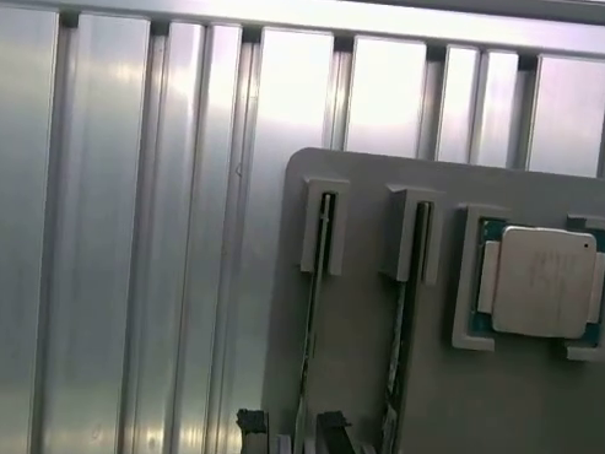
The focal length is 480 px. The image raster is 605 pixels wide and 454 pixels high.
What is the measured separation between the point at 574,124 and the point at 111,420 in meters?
0.24

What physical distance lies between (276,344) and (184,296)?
0.150 ft

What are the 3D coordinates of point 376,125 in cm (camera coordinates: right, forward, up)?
(3.1, 21.2, 4.3)

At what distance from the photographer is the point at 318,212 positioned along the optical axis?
183mm

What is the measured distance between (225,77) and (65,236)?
99mm

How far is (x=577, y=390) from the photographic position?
0.21 meters

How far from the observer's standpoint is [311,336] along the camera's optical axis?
0.18 metres

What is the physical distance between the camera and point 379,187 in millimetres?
206

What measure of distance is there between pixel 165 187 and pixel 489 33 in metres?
0.15

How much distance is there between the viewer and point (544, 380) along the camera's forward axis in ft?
0.69

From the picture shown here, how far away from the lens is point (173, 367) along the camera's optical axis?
21.0 cm

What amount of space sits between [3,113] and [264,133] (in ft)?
0.38

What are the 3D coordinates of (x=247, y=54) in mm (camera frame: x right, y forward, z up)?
(-24, 212, 75)

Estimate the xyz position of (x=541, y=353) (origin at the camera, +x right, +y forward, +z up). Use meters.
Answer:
(0.102, 0.210, -0.054)

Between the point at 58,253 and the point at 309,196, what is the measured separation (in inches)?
4.55

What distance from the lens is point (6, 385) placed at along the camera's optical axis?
20.4 cm

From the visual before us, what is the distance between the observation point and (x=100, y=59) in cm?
20.6

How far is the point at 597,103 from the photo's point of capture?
21.8 centimetres
